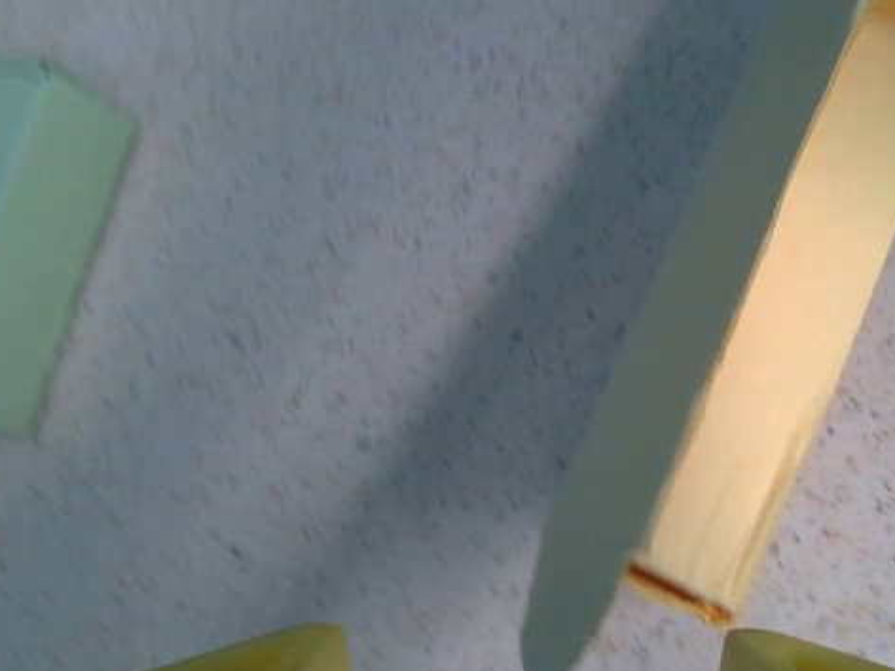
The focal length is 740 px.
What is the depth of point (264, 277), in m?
0.31
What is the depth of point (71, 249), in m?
0.31
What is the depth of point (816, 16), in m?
0.17
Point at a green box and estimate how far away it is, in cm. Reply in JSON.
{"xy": [23, 152], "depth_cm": 29.2}
